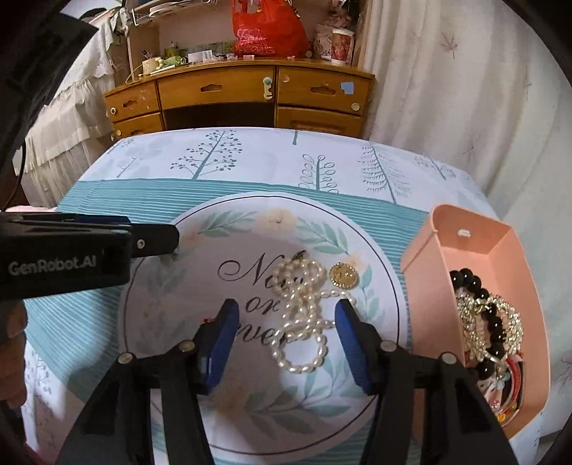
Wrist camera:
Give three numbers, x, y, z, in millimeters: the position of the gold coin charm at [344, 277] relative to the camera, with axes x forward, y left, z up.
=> (142, -38, -21)
